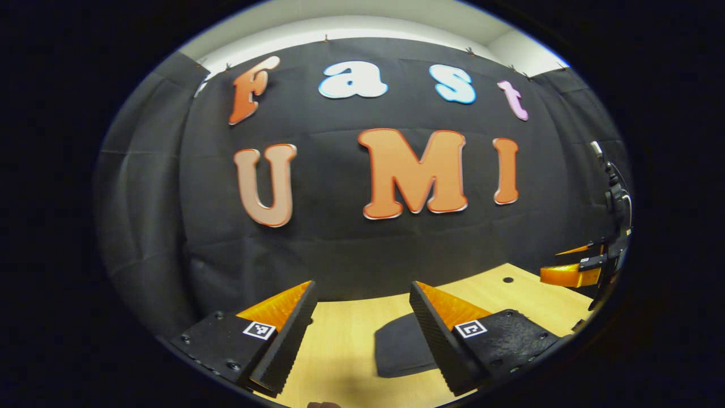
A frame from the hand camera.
[request] Q: distance between the surface at column 369, row 118 and the surface at column 217, row 217 (millimetres)? Digits only.
[reply] 773
[request] What is the depth value of the surface at column 289, row 131 (millimetres)? Digits only.
[reply] 590
[request] What is the distance between the camera and the surface at column 433, row 124 (millimetres)? Digits only.
[reply] 555
[request] Estimate depth: the surface at column 290, row 205. Measure in millimetres. Digits only.
[reply] 630
[request] what's the real distance the surface at column 433, row 124 to the surface at column 213, row 224
Measure in millimetres. Digits only.
[reply] 1010
